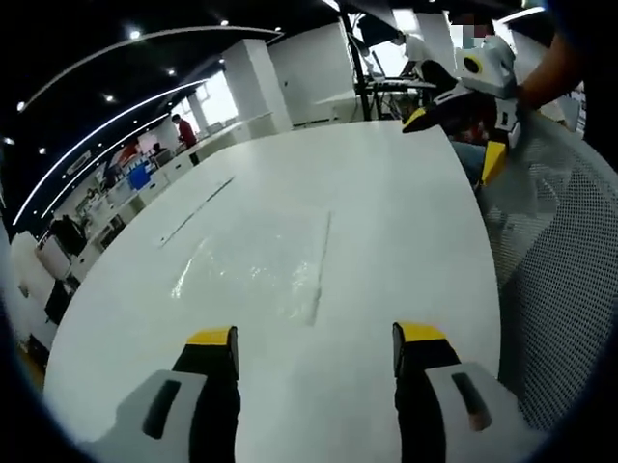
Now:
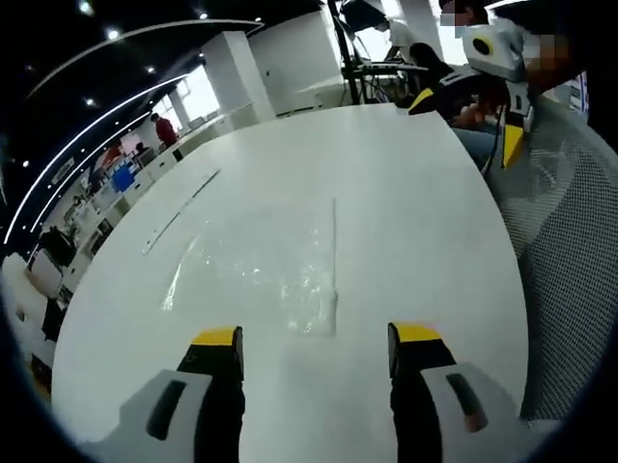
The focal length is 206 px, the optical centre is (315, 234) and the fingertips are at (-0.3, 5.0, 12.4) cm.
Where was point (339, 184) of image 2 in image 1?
[341, 195]
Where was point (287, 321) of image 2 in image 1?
[283, 317]
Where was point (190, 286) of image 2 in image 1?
[198, 281]
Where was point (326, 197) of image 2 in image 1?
[328, 206]
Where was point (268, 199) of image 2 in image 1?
[275, 207]
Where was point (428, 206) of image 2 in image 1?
[416, 218]
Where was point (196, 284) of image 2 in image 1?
[203, 279]
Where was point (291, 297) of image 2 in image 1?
[286, 293]
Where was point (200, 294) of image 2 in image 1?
[206, 287]
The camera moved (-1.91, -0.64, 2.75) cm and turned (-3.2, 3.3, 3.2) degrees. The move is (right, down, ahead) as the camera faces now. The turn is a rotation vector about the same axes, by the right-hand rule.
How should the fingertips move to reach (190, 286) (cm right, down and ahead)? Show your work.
Same point in image 1: (198, 281)
Lens distortion: too large to triangulate
Depth by eye ~ 22.4 cm
Right of the camera ~ -16.1 cm
Down from the camera ~ 6.8 cm
Offset = (right, down, depth) - fingertips = (-16.1, 6.8, 22.4) - (-0.3, 5.0, 12.4) = (-15.8, 1.8, 10.0) cm
Between the fingers? no
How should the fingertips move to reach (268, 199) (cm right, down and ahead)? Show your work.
Same point in image 1: (275, 207)
Lens distortion: small
Corrected for the turn = (275, 207) rotated by (3.2, -3.3, -3.2) degrees = (260, 197)
Disparity in x = 260 - 268 = -8 px, too small to triangulate
Depth by eye ~ 31.5 cm
Right of the camera ~ -7.4 cm
Down from the camera ~ -5.5 cm
Offset = (right, down, depth) - fingertips = (-7.4, -5.5, 31.5) - (-0.3, 5.0, 12.4) = (-7.1, -10.5, 19.1) cm
Between the fingers? no
